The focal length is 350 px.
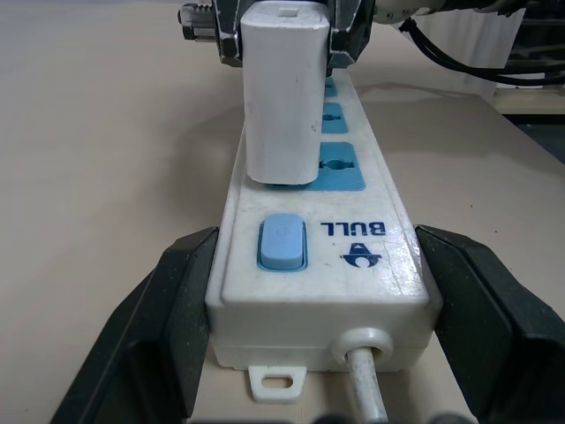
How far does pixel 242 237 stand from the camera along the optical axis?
0.097 metres

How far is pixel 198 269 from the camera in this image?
83 millimetres

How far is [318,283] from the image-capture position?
8.5cm

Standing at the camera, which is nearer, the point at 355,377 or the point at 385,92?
the point at 355,377

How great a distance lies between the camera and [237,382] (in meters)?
0.098

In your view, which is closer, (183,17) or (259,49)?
(259,49)

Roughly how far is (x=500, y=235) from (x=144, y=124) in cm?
20.0

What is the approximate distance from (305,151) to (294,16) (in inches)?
1.37

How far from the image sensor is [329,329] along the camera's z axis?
0.087 m

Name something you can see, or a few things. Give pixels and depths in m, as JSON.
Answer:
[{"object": "long white plastic power strip", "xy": [323, 256], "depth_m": 0.091}, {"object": "small blue rocker switch", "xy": [282, 242], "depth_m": 0.090}, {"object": "small white boxy charger", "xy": [282, 98], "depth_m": 0.089}]

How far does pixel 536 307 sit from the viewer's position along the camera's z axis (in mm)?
63

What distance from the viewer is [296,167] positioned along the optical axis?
0.104 meters

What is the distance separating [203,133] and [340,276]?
0.148 m

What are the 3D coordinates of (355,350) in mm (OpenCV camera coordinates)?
(18, 35, 88)

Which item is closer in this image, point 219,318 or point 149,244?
point 219,318

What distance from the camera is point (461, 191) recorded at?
0.165 m

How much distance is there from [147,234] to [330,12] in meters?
0.104

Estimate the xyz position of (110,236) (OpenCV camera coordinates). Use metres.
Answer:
(-0.069, 0.009, 0.139)
